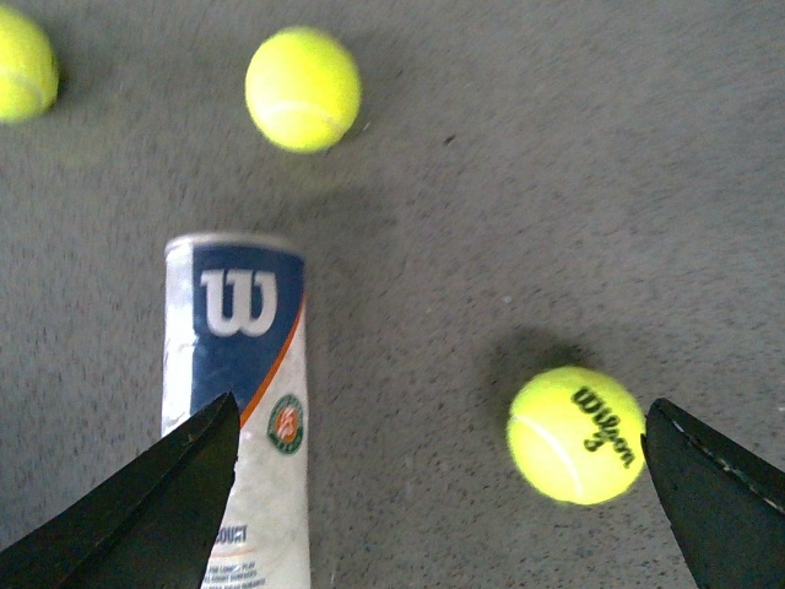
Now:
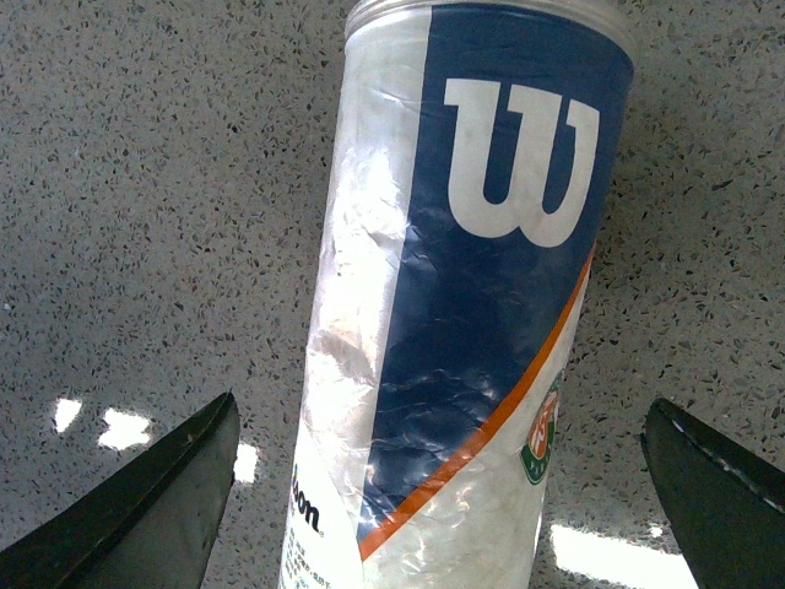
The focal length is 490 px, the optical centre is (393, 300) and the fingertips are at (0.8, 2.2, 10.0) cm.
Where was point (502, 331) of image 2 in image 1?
[241, 375]
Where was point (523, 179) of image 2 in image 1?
[239, 308]
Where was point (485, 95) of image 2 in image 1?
[217, 276]
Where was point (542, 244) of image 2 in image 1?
[254, 334]
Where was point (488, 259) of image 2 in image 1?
[229, 344]
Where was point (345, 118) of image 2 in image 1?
[167, 294]
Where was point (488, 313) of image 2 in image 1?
[233, 368]
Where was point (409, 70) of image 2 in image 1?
[186, 272]
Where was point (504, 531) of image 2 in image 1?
[264, 476]
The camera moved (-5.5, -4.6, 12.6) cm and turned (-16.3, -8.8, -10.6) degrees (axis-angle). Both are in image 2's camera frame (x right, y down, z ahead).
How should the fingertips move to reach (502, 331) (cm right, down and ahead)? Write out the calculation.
Same point in image 1: (241, 375)
Lens distortion: small
Without the rotation = (241, 375) rotated by (16.3, 8.8, 10.6) degrees = (322, 213)
Shift in x = 322 − 502 = -180 px
Pixels from centre = 322 − 393 = -71 px
Depth = (focal length × move right − pixels from centre × move ahead) / shift = (490 × (-5.5) − (-71) × 12.6) / (-180) = (-2695 − (-894.6)) / (-180) = -1800.4 / (-180) = 10.0 cm
Right of the camera = (x − centre x) × depth / focal length = (502 − 393) × 10.0 / 490 = 2.2 cm
Down from the camera = (y − centre y) × depth / focal length = (331 − 300) × 10.0 / 490 = 0.6 cm
Offset = (right, down, depth) − fingertips = (2.2, 0.6, 10.0) − (0.8, 2.2, 10.0) = (1.4, -1.6, 0.0) cm
Between the fingers? maybe
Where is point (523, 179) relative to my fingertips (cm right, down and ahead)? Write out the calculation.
Same point in image 1: (239, 308)
Lens distortion: small
Without the rotation = (239, 308) rotated by (16.3, 8.8, 10.6) degrees = (328, 146)
Shift in x = 328 − 523 = -195 px
Pixels from centre = 328 − 393 = -65 px
Depth = (focal length × move right − pixels from centre × move ahead) / shift = (490 × (-5.5) − (-65) × 12.6) / (-195) = (-2695 − (-819)) / (-195) = -1876 / (-195) = 9.6 cm
Right of the camera = (x − centre x) × depth / focal length = (523 − 393) × 9.6 / 490 = 2.5 cm
Down from the camera = (y − centre y) × depth / focal length = (179 − 300) × 9.6 / 490 = -2.4 cm
Offset = (right, down, depth) − fingertips = (2.5, -2.4, 9.6) − (0.8, 2.2, 10.0) = (1.7, -4.6, -0.4) cm
Between the fingers? no
